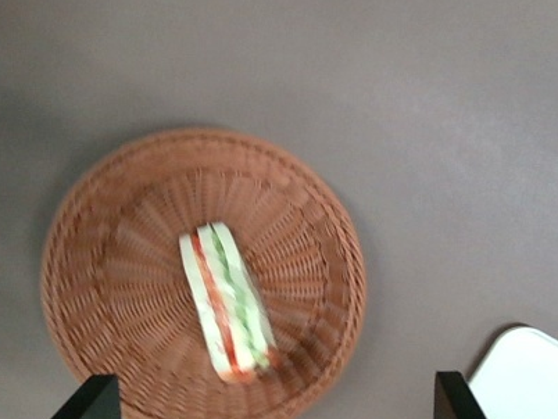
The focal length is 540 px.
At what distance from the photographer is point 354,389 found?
56.4 cm

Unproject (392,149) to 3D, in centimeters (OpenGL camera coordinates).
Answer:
(11.2, 6.0, -52.0)

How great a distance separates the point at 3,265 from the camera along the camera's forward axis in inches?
22.17

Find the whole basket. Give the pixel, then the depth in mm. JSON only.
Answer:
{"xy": [120, 222], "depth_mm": 538}

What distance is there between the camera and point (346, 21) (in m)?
0.504

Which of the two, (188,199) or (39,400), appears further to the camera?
(39,400)

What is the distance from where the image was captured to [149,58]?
20.56 inches

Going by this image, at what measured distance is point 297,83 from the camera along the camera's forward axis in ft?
1.694

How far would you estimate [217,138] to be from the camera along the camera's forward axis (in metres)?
0.478

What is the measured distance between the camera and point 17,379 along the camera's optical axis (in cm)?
58.3

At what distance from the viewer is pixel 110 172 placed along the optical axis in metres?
0.490

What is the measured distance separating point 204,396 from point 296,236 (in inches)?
7.22

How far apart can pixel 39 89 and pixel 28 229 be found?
0.445 feet

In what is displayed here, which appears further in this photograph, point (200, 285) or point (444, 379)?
point (200, 285)

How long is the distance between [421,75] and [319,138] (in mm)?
115

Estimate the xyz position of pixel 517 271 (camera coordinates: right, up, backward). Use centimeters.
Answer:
(24.6, -6.4, -53.2)

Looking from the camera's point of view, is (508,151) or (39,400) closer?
(508,151)

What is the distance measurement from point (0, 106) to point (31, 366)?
261 mm
